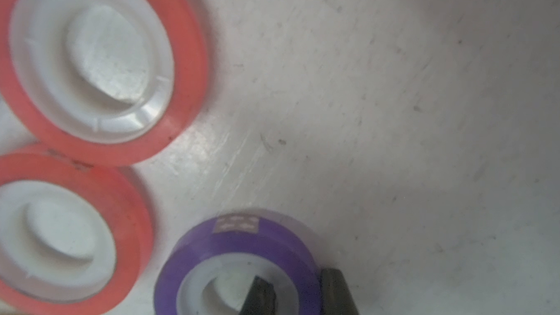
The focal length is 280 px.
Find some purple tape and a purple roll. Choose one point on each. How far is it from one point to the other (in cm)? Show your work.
Purple tape: at (275, 244), depth ≈ 8.1 cm
Purple roll: at (234, 248), depth ≈ 8.1 cm
Offset across the image ≈ 1.2 cm
Depth offset = 8.1 - 8.1 = 0.0 cm
Total distance = √(offset across the image² + depth offset²) = √(1.2² + 0.0²) = 1.2 cm
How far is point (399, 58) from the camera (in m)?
0.08
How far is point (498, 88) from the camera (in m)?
0.08
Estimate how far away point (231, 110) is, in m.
0.08
